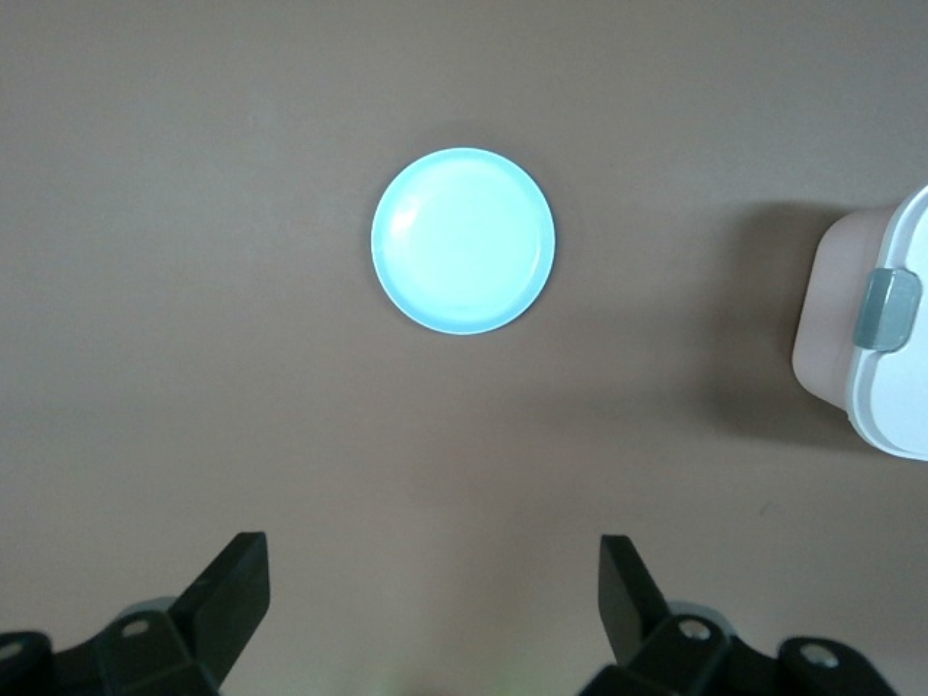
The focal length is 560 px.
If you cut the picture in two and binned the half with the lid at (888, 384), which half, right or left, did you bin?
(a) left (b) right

b

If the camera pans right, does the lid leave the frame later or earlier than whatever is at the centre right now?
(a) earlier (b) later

b

